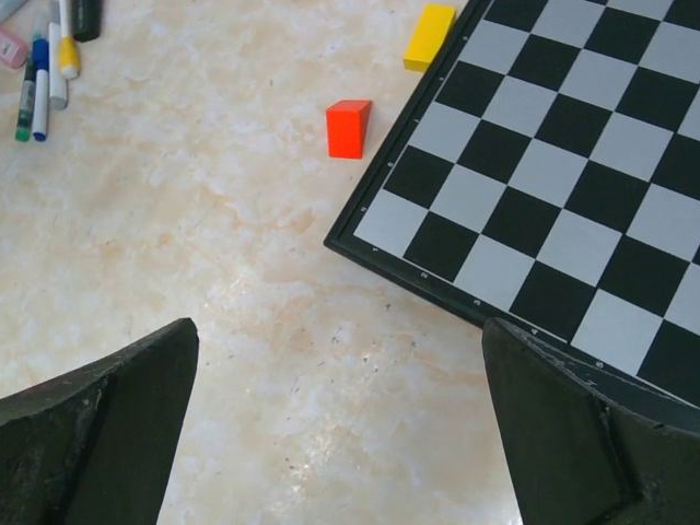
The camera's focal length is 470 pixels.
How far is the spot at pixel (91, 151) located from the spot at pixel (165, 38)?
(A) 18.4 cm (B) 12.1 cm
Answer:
(B)
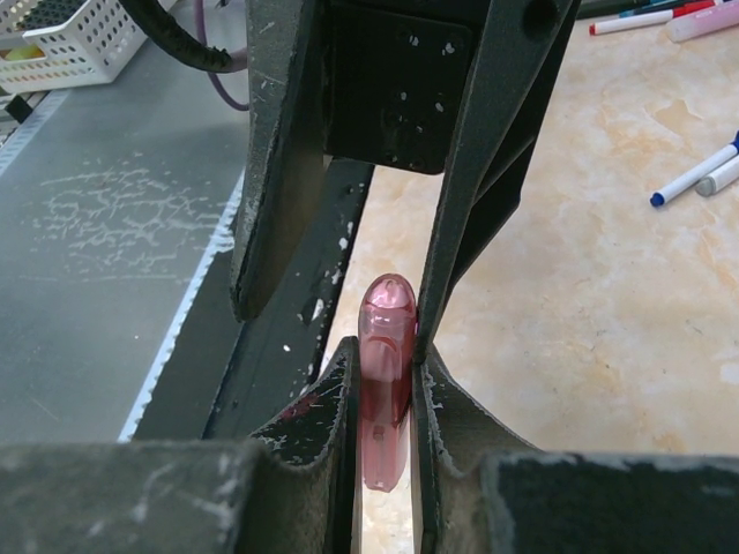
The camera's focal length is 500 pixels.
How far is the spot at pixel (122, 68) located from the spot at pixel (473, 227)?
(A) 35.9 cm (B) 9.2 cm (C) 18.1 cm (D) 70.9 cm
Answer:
(D)
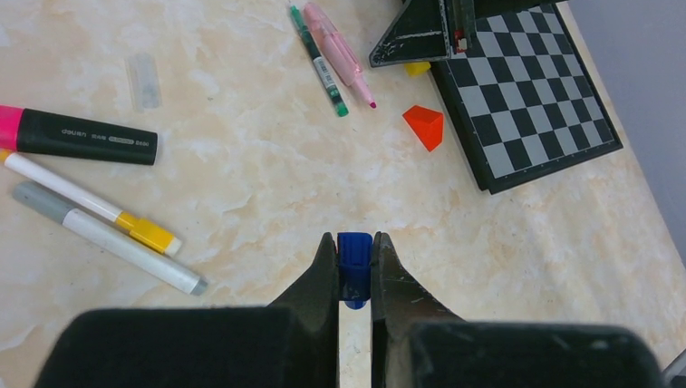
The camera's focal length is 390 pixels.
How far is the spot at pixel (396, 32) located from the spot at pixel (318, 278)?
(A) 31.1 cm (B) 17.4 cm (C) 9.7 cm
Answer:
(A)
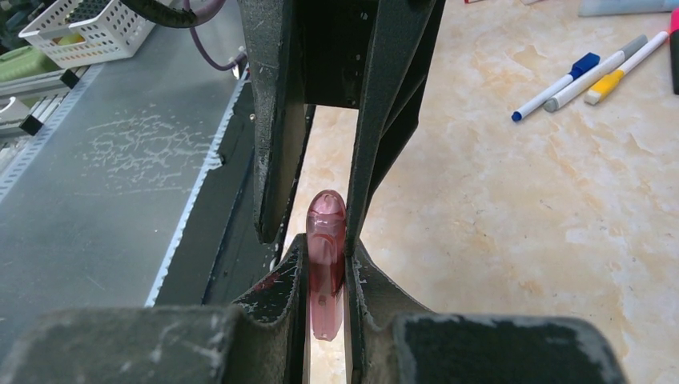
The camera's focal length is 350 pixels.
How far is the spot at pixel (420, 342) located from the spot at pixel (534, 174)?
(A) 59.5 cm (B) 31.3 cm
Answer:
(B)
